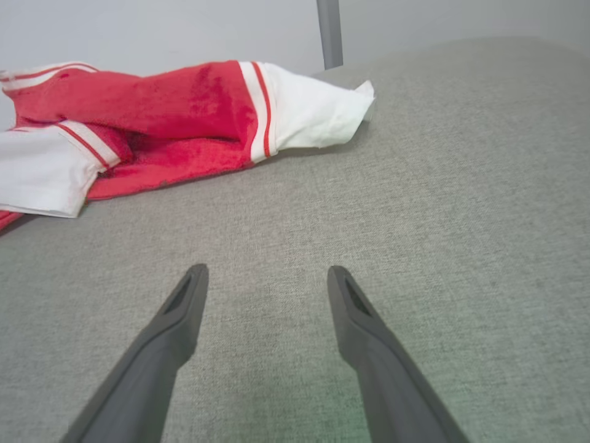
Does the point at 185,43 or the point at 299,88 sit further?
the point at 185,43

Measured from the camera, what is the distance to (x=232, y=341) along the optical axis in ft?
0.484

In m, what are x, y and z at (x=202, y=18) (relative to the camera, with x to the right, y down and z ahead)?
(-0.145, -0.319, 0.460)

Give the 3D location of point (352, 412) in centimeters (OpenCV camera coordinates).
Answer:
(2.3, 7.6, 12.4)

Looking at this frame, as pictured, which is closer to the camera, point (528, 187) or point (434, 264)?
point (434, 264)

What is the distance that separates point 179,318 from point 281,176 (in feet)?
0.499

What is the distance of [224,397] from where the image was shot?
13.3cm

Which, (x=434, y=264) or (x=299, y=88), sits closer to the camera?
(x=434, y=264)

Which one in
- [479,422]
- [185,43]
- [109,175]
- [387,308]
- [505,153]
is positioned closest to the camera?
[479,422]

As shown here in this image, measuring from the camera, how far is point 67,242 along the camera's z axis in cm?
21.0

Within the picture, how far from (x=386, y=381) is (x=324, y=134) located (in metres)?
0.169

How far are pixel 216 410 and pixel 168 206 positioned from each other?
0.140 m

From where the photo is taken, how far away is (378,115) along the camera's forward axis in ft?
0.830

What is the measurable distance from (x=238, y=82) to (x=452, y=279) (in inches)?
7.05

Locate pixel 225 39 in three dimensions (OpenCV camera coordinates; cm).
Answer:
(-11.4, -29.8, 48.7)

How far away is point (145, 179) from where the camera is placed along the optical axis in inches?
9.07

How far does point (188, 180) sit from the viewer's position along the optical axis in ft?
0.763

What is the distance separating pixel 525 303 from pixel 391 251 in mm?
60

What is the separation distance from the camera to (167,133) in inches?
9.28

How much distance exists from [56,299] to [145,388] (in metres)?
0.167

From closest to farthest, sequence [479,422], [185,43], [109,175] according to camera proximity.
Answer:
[479,422], [109,175], [185,43]

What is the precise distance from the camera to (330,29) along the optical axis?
0.507 meters

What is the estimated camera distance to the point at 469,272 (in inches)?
6.05
